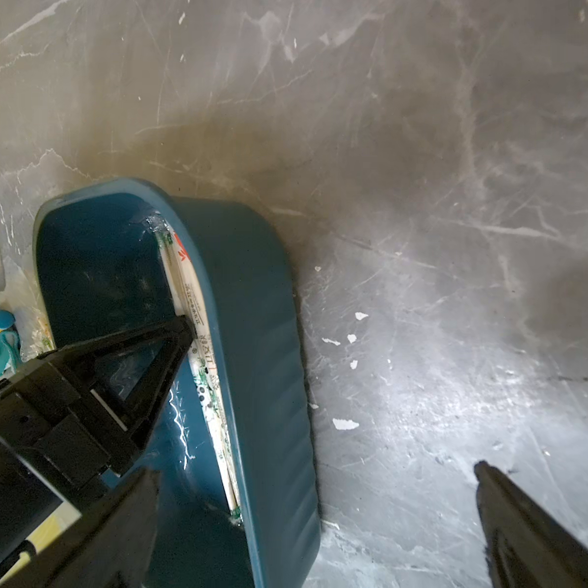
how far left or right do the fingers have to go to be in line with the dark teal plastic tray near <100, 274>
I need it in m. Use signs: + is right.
-0.139
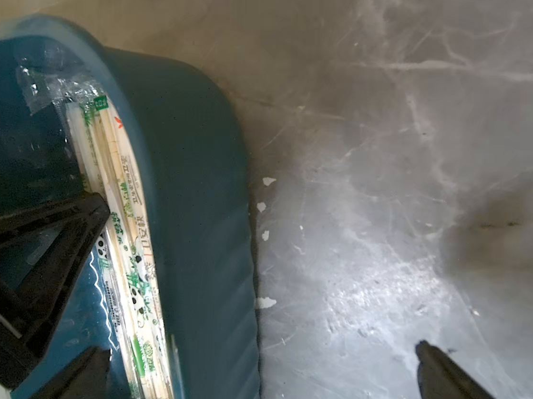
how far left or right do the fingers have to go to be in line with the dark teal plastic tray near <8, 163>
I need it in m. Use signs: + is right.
-0.139
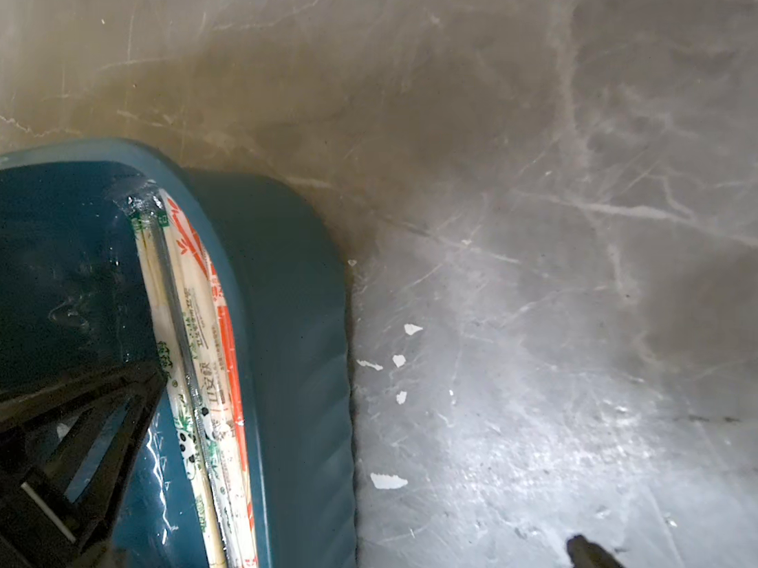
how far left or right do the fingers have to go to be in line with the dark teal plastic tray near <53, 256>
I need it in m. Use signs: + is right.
-0.130
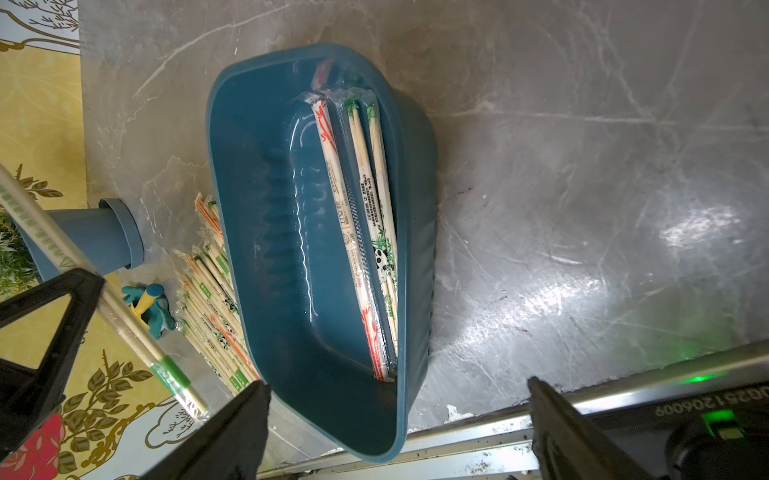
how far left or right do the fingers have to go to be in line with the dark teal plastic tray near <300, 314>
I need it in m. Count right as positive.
-0.090
